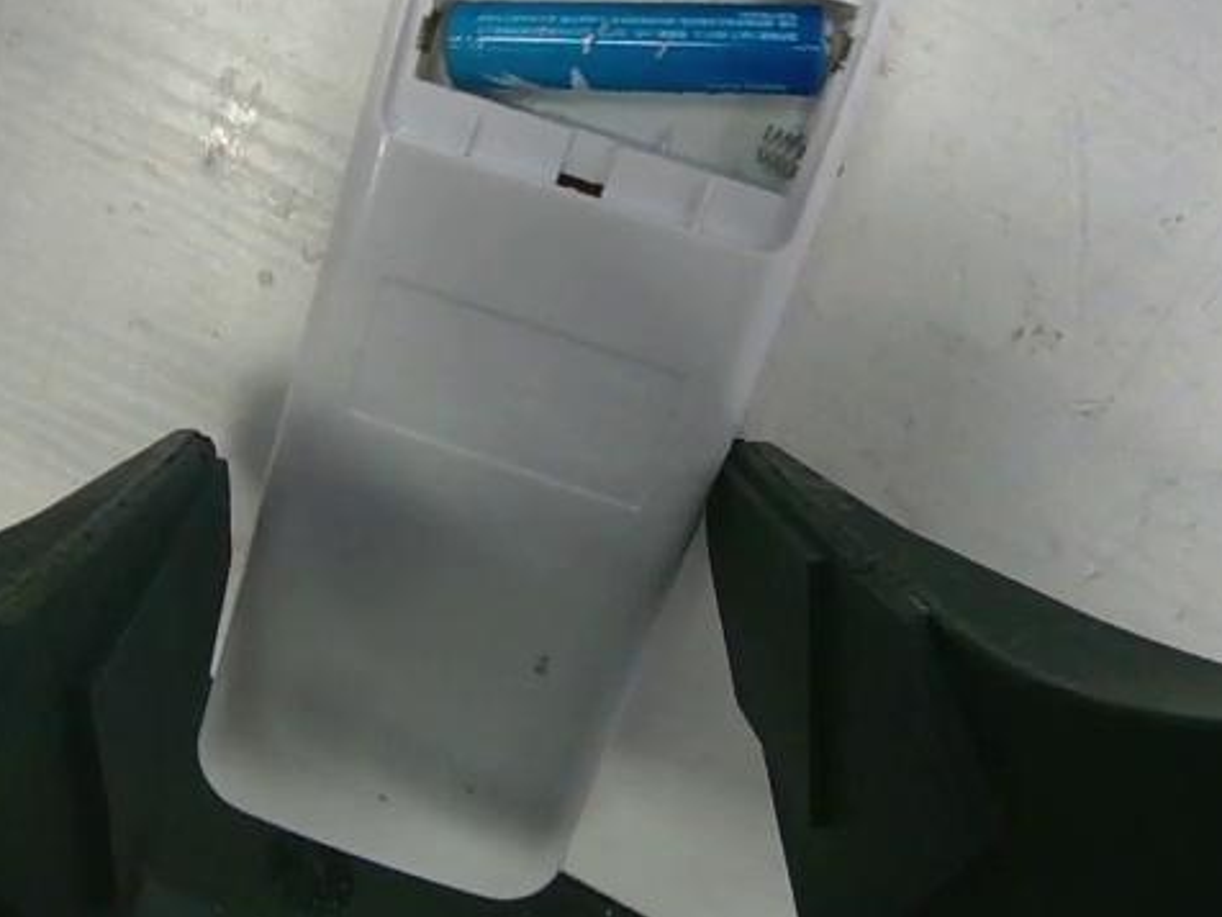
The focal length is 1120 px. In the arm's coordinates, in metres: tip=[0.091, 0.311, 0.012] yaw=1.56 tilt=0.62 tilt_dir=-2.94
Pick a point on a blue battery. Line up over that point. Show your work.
Blue battery: at (524, 44)
Where the gripper would land: (467, 455)
Offset right in the image ≈ 0.008 m
Offset up in the image ≈ 0.054 m
Image right, in the arm's axes = (cos(yaw), sin(yaw)) = (cos(1.56), sin(1.56)) = (0.011, 1.000)
Image up, in the arm's axes = (-sin(yaw), cos(yaw)) = (-1.000, 0.011)
Move = offset right × image right + offset up × image up = 0.008 × (0.011, 1.000) + 0.054 × (-1.000, 0.011) = (-0.054, 0.009) m
New position = tip + move = (0.091, 0.311) + (-0.054, 0.009) = (0.037, 0.320) m
Length of the move = √((-0.054)² + 0.009²) = 0.055 m
Already lined up (within 0.02 m)? 0.055 ≥ 0.02, so no
